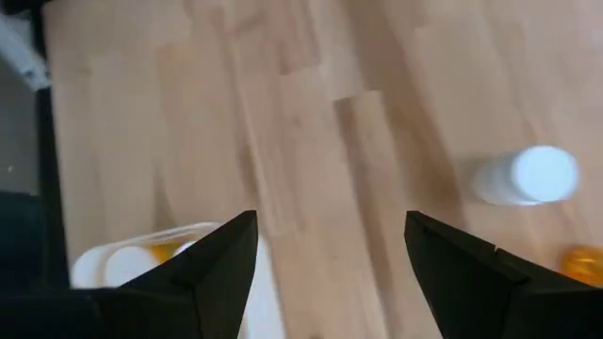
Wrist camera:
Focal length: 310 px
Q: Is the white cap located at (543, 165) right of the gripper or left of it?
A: Right
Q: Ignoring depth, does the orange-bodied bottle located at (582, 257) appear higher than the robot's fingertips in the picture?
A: No
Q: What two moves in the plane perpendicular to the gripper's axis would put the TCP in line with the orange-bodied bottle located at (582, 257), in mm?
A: Right 201 millimeters, down 88 millimeters
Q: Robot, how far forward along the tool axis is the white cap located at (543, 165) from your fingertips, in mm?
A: 83 millimeters
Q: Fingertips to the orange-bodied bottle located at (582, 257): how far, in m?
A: 0.241 meters
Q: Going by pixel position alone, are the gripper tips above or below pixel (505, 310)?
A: Above
